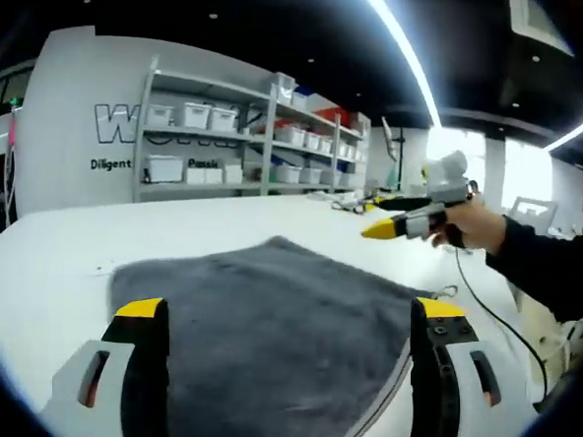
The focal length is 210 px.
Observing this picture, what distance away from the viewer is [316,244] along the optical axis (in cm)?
51.6

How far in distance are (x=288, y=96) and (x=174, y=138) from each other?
60.75 inches

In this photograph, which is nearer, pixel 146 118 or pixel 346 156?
pixel 146 118

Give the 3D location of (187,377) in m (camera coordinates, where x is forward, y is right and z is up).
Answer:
(0.116, -0.082, -0.129)

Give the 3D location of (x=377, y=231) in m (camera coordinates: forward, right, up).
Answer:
(0.292, 0.128, -0.020)

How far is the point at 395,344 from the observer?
168mm

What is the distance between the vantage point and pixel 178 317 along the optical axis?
18.4cm

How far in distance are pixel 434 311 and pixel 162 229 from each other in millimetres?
576

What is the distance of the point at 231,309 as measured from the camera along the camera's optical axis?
0.22 metres

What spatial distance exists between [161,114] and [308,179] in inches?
91.92

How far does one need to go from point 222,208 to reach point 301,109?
238.0cm

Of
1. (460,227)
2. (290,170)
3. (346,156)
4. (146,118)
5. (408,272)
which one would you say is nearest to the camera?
(460,227)

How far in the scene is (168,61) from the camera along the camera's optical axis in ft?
5.52

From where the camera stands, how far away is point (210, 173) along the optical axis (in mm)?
2233

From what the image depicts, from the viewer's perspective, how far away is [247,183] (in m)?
2.45

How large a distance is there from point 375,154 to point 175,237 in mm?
5791

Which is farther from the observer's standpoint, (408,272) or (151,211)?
(151,211)

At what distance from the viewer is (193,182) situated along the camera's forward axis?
2.11 meters

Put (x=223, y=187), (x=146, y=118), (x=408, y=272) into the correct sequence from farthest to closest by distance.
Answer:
(x=223, y=187), (x=146, y=118), (x=408, y=272)

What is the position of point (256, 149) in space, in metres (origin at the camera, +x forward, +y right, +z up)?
(2.840, -0.498, 0.987)

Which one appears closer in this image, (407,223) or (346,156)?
(407,223)

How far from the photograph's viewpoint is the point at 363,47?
2081 mm

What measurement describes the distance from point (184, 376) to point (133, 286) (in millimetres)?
157
